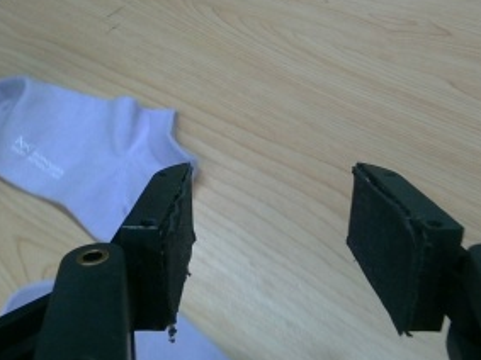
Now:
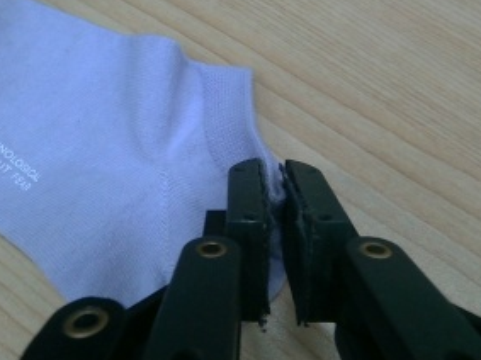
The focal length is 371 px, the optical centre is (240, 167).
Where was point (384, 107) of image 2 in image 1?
[249, 121]
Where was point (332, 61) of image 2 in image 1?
[223, 101]
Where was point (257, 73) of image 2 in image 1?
[180, 111]
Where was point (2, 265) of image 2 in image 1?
[47, 214]
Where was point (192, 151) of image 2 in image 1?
[144, 152]
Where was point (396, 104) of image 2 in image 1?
[256, 118]
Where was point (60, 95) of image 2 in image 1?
[76, 133]
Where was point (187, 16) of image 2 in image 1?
[146, 86]
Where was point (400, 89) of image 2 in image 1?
[259, 111]
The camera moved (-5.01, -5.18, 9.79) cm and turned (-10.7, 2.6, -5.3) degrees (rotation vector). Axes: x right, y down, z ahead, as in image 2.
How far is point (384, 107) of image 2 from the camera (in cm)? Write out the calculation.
In image 1: (249, 121)
Lens distortion: small
With the camera's turn undone = (249, 121) rotated by (10.7, -2.6, 5.3) degrees = (240, 49)
Parallax in x = 240 - 384 = -144 px
Pixels from centre = 240 - 240 = 0 px
Depth = (focal length · move right - pixels from centre · move ahead) / parallax = (371 · (-5.01) - 0 · 9.79) / (-144) = (-1858.71 - 0) / (-144) = -1858.71 / (-144) = 12.9 cm
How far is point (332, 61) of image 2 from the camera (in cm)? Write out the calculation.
In image 1: (223, 101)
Lens distortion: small
With the camera's turn undone = (223, 101) rotated by (10.7, -2.6, 5.3) degrees = (215, 24)
Parallax in x = 215 - 332 = -117 px
Pixels from centre = 215 - 240 = -25 px
Depth = (focal length · move right - pixels from centre · move ahead) / parallax = (371 · (-5.01) - (-25) · 9.79) / (-117) = (-1858.71 - (-244.75)) / (-117) = -1613.96 / (-117) = 13.8 cm
